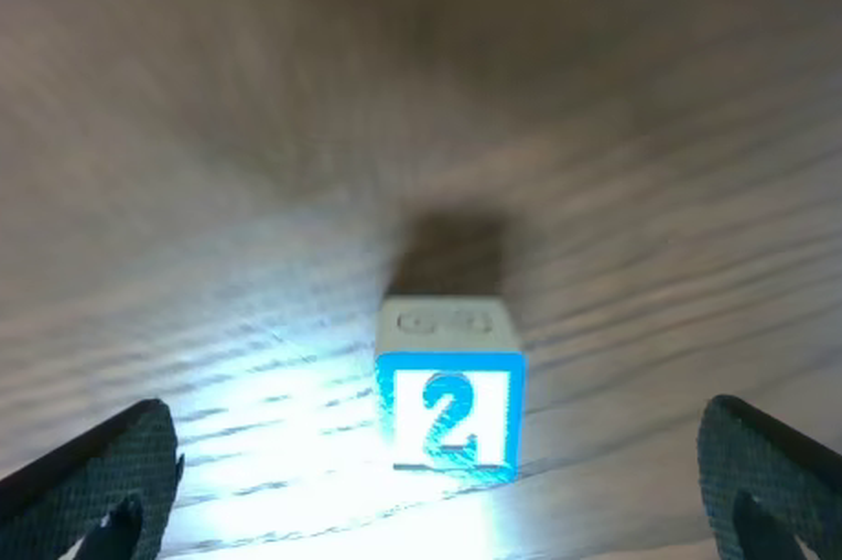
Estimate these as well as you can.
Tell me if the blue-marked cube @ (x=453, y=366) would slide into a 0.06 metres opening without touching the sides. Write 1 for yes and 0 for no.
1
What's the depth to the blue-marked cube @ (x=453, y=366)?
The depth is 114 millimetres.
